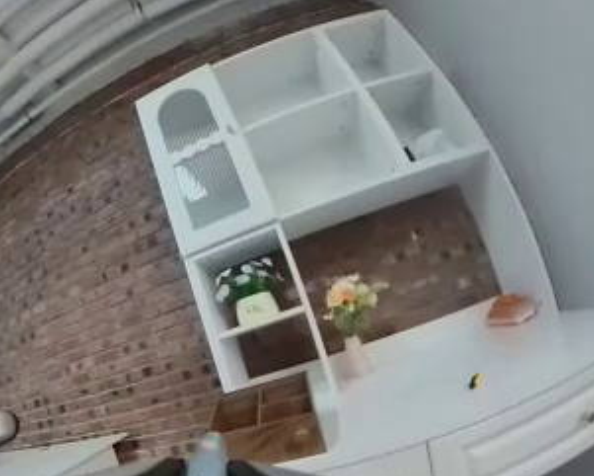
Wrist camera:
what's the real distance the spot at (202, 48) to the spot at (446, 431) 184 centimetres
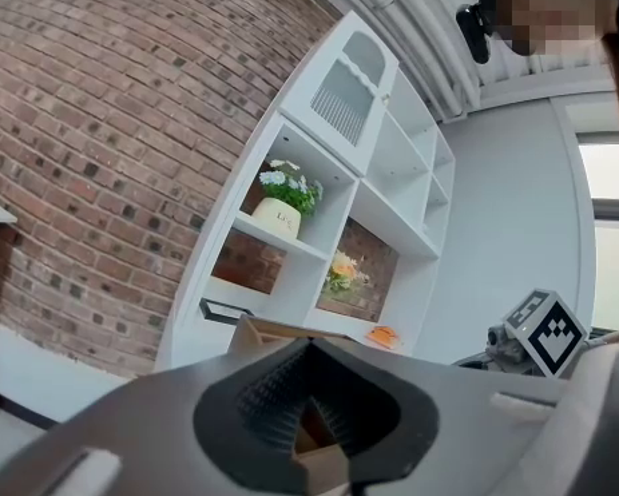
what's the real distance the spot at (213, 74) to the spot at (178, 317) 81 centimetres
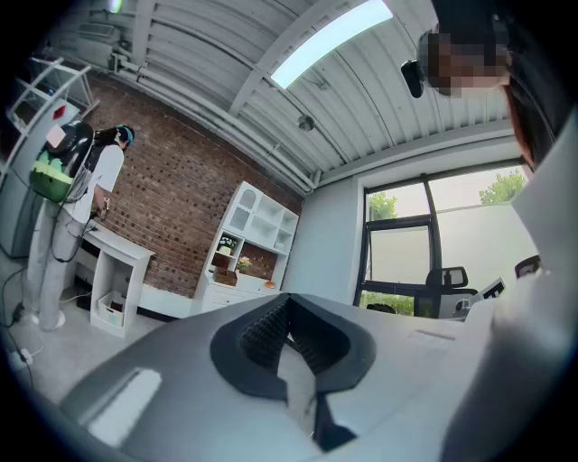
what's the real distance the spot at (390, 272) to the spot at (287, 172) 211 centimetres
